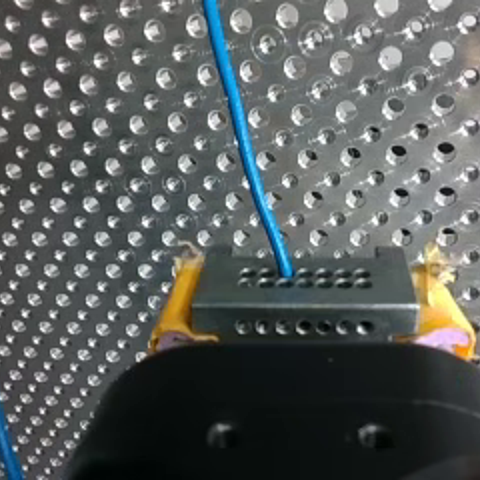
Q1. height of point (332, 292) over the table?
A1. ~0.150 m.

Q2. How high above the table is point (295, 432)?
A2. ~0.196 m.

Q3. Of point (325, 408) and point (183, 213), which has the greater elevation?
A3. Point (325, 408).

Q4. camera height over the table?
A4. ~0.246 m.

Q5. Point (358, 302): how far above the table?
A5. ~0.152 m.

